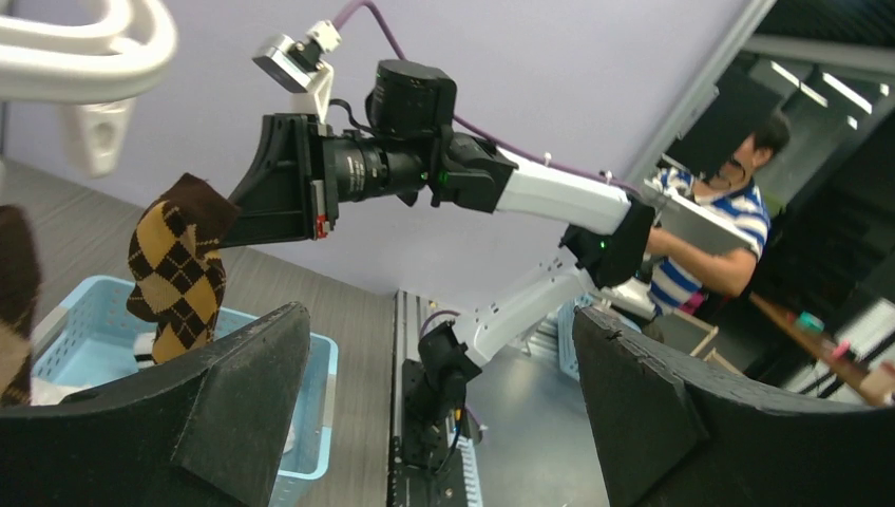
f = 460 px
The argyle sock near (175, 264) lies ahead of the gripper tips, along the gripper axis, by 14 cm.
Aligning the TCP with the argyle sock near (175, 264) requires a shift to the left.
